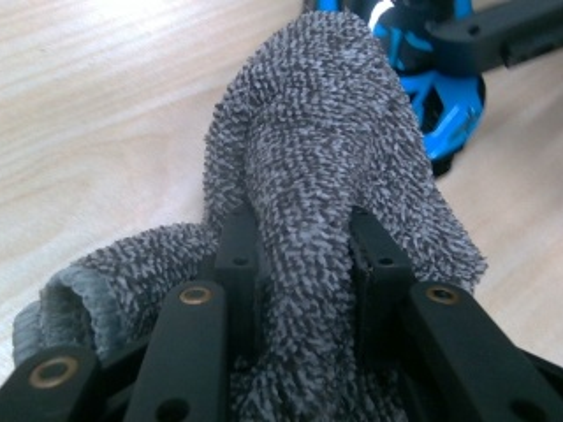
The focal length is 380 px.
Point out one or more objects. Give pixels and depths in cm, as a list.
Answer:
- cloth [319,159]: 8.3 cm

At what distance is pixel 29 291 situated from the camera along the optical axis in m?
0.106

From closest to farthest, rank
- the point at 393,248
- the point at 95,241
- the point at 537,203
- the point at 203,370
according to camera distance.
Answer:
the point at 203,370, the point at 393,248, the point at 95,241, the point at 537,203

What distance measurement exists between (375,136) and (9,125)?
11.6 cm

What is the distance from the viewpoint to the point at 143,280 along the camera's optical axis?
77 mm

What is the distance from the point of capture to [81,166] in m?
0.121

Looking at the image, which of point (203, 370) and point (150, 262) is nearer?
point (203, 370)

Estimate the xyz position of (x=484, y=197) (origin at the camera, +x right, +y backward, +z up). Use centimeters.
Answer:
(7.7, -14.8, 0.5)

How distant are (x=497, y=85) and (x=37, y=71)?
18.5 centimetres

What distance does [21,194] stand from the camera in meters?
0.114

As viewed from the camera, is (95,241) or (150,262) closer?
(150,262)

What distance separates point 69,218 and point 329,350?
9.0 centimetres

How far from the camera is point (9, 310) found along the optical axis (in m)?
0.103

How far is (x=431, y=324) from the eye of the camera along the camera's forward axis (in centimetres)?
6.2

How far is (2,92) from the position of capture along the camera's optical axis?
0.407 ft

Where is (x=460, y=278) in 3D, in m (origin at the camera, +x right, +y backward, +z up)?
(0.042, -0.092, -0.016)

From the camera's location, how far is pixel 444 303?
67 mm

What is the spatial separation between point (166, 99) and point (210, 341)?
104mm
